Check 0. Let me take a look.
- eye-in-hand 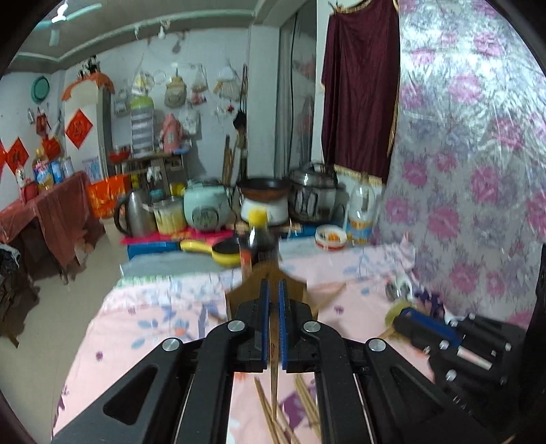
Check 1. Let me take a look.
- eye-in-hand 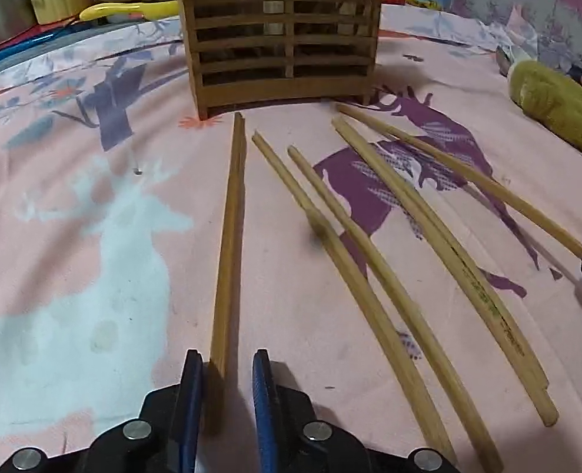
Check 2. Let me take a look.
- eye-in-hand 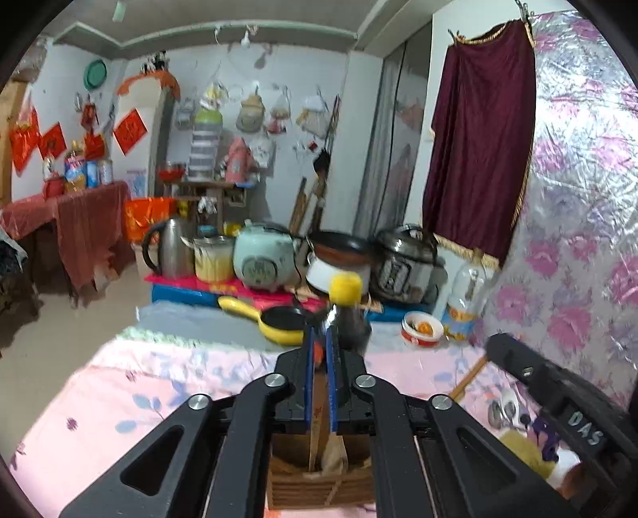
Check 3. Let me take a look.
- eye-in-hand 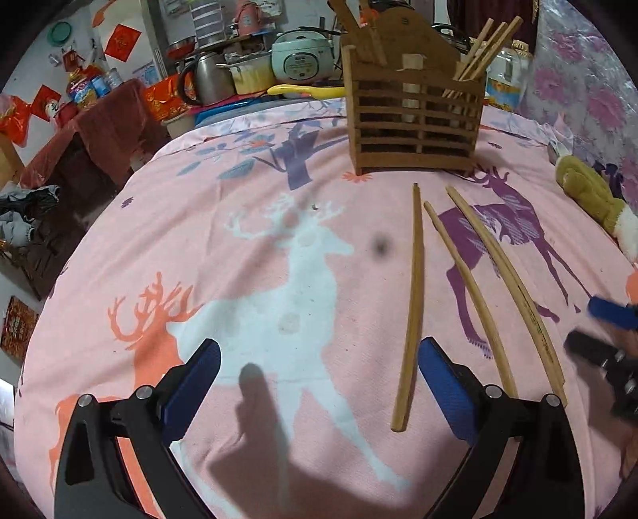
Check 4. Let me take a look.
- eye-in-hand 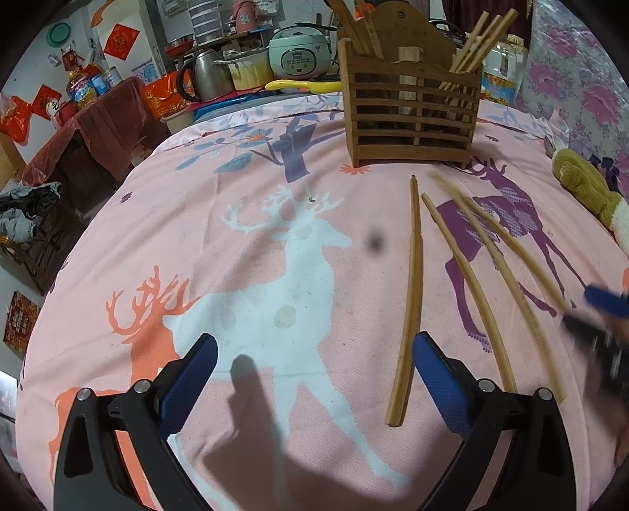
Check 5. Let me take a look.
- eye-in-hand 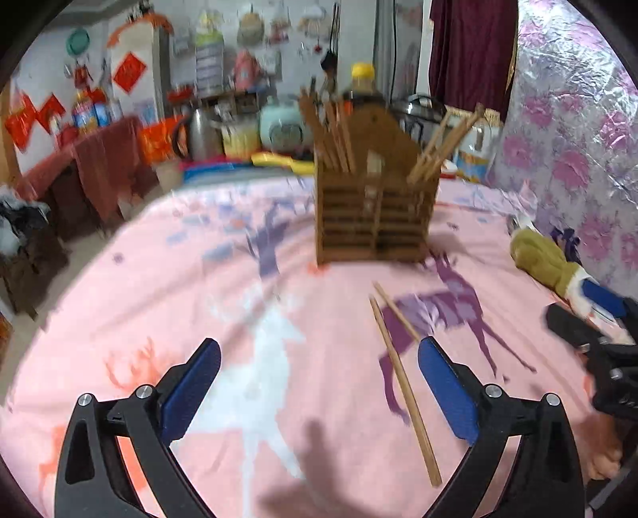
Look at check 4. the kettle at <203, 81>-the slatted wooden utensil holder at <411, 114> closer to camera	the slatted wooden utensil holder
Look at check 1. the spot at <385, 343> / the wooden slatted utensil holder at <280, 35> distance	8.2 in
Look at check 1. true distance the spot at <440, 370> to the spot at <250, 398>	2.9 in
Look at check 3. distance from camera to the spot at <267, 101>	24.7 in
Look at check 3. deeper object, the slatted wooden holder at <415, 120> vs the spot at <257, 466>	the slatted wooden holder at <415, 120>
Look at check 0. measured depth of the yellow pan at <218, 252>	27.4 in
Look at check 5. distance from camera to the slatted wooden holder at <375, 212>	10.7 in
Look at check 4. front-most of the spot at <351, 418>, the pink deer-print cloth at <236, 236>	the spot at <351, 418>
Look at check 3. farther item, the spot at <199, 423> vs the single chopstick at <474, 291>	the single chopstick at <474, 291>
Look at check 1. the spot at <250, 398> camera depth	4.5 in
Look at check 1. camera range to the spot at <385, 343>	5.3 in
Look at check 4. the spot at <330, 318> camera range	5.3 in
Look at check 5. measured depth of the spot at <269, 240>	13.4 in
